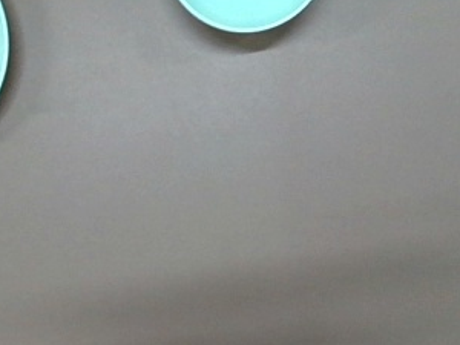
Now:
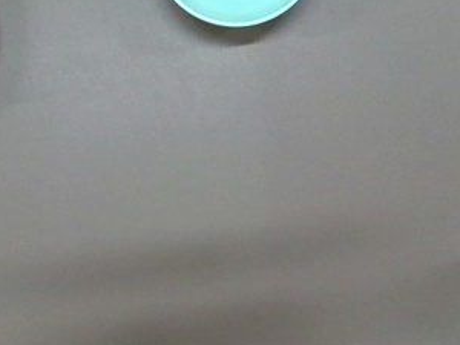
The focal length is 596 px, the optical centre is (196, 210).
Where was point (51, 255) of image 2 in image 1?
[73, 258]
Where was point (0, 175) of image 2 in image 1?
[24, 181]
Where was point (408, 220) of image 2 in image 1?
[424, 220]
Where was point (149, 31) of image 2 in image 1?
[165, 40]
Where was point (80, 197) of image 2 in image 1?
[100, 201]
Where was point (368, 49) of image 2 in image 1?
[380, 53]
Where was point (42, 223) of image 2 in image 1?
[64, 227]
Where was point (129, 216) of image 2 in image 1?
[148, 220]
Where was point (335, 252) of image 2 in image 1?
[351, 253]
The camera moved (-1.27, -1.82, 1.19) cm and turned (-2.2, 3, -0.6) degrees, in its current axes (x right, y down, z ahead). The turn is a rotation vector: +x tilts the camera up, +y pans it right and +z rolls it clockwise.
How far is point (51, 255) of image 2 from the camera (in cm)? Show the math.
In image 1: (73, 258)
Lens distortion: small
With the camera's turn undone = (73, 258) rotated by (2.2, -3, 0.6) degrees = (40, 234)
Shift in y = 234 − 255 = -21 px
Pixels from centre = 234 − 210 = 24 px
Depth = (focal length × move down − pixels from centre × move ahead) ÷ shift = (596 × (-1.82) − 24 × 1.19) ÷ (-21) = (-1084.72 − 28.56) ÷ (-21) = -1113.28 ÷ (-21) = 53.0 cm
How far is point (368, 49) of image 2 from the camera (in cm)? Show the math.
In image 1: (380, 53)
Lens distortion: small
With the camera's turn undone = (380, 53) rotated by (2.2, -3, 0.6) degrees = (350, 33)
Shift in x = 350 − 368 = -18 px
Pixels from centre = 350 − 196 = 154 px
Depth = (focal length × move right − pixels from centre × move ahead) ÷ shift = (596 × (-1.27) − 154 × 1.19) ÷ (-18) = (-756.92 − 183.26) ÷ (-18) = -940.18 ÷ (-18) = 52.2 cm
